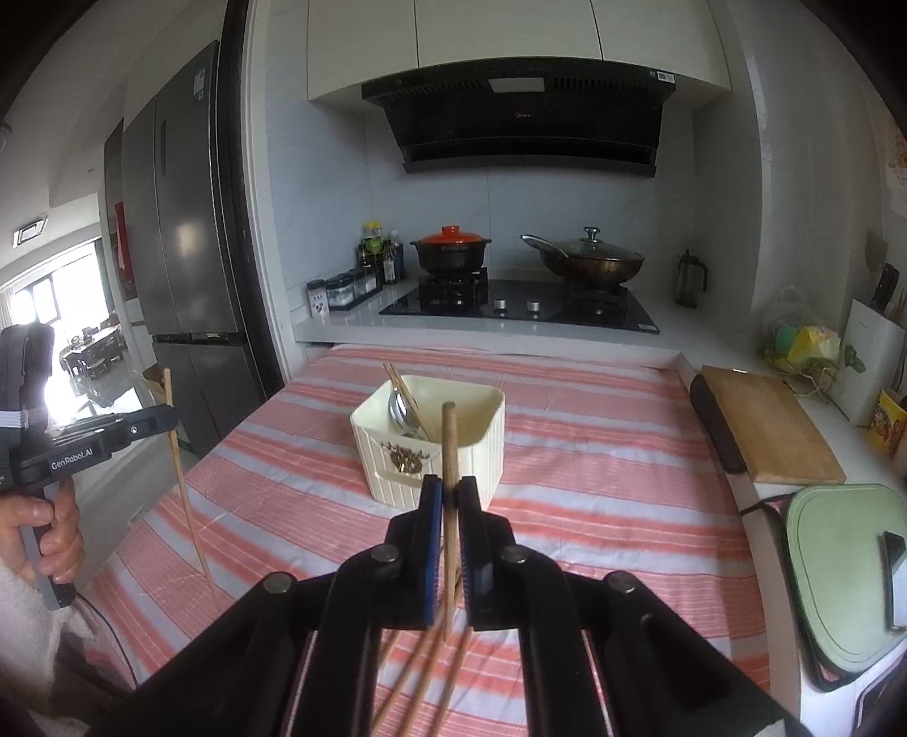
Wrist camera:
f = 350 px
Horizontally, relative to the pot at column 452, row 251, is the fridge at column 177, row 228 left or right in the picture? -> Left.
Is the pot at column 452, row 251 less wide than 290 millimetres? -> Yes.
